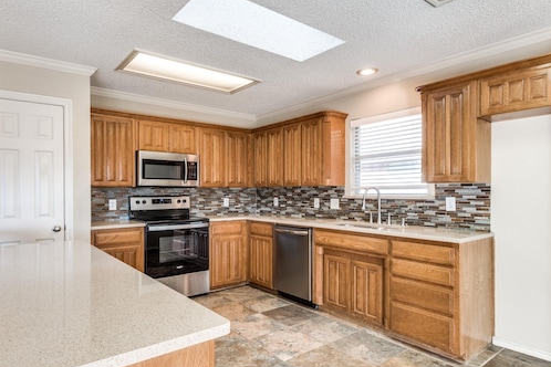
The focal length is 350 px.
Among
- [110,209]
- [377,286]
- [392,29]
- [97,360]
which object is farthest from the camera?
[110,209]

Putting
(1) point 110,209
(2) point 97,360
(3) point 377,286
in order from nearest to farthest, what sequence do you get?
(2) point 97,360 → (3) point 377,286 → (1) point 110,209

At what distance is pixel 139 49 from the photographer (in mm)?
2898

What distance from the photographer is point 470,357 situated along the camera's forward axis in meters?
2.57

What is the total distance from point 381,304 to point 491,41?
231cm

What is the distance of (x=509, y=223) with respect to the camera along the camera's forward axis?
9.13ft

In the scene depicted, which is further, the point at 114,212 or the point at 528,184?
the point at 114,212

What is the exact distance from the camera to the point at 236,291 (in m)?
4.37

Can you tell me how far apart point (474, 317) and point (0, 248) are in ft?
10.6

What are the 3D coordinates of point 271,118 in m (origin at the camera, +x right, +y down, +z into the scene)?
(-0.06, -0.96, 5.30)

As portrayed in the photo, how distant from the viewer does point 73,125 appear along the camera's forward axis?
3288 millimetres

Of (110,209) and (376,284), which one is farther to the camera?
(110,209)

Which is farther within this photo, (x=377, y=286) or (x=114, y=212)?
(x=114, y=212)

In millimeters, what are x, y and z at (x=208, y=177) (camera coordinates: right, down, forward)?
(-904, -77, 4767)

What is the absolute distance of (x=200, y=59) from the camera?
3138 mm

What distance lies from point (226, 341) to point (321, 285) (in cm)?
120

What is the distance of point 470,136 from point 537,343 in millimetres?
1636

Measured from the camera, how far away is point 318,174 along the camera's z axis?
4088 millimetres

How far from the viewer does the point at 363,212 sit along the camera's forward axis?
3868 mm

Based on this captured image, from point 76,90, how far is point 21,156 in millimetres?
768

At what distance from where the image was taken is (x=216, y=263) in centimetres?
433

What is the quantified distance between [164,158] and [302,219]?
185 cm

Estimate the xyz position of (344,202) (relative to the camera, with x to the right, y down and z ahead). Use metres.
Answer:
(0.81, 0.23, 4.12)
